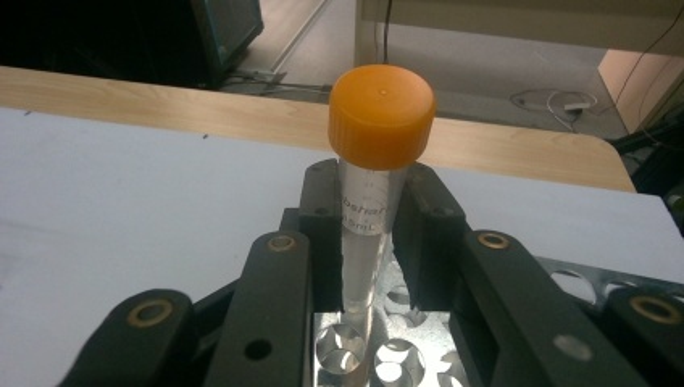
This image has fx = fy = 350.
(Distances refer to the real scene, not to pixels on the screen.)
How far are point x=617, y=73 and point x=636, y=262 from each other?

About 181.5 cm.

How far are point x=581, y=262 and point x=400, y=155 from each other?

About 24.7 cm.

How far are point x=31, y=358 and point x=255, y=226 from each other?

About 14.9 cm.

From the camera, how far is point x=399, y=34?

Around 201.8 cm.

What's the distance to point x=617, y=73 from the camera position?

Around 159.1 cm.

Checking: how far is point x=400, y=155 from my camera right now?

Point x=400, y=155 sits about 6.6 cm away.

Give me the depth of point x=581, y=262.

The depth is 24.6 cm.

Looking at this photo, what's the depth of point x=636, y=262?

About 24.6 cm.

